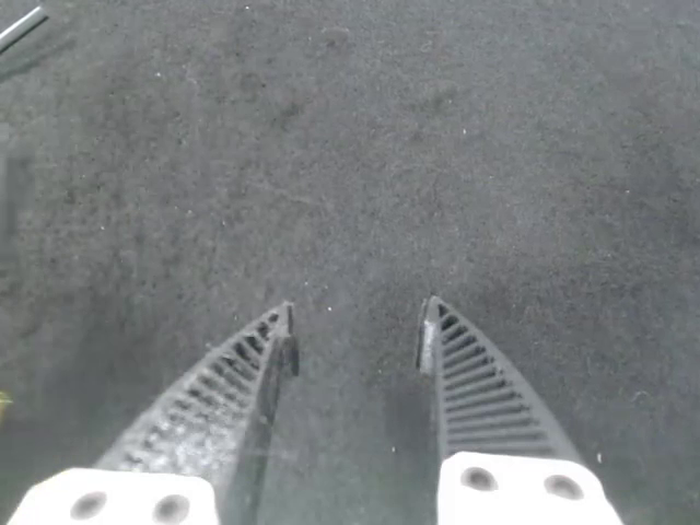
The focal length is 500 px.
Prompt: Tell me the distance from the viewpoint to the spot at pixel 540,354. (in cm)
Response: 16.1 cm

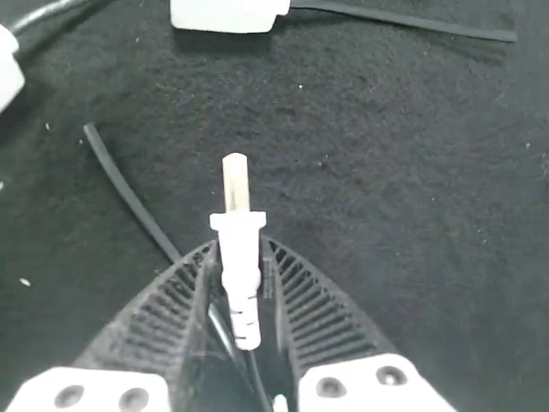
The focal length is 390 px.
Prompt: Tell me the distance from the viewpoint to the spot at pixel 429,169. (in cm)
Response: 19.3 cm

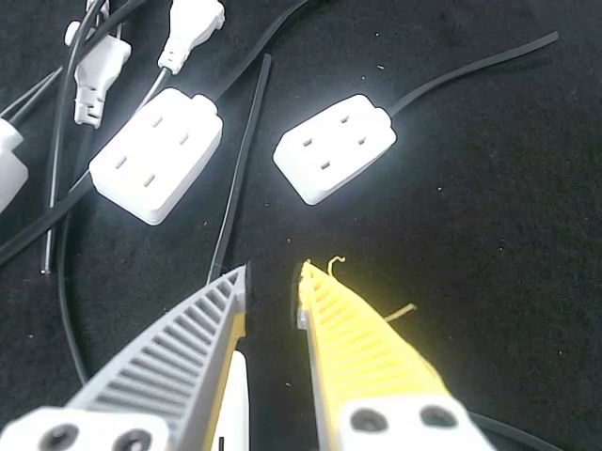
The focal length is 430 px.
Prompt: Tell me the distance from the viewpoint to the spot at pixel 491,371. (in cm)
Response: 18.1 cm

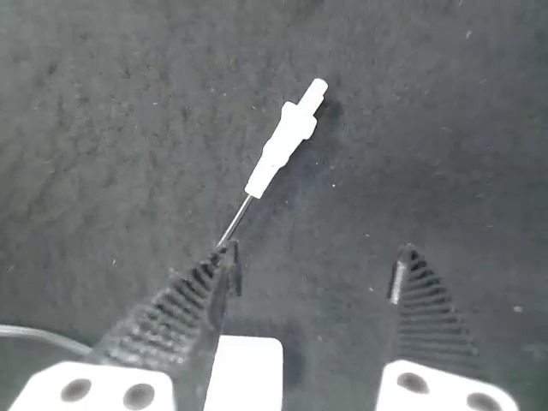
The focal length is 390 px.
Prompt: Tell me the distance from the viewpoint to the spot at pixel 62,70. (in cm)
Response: 18.1 cm

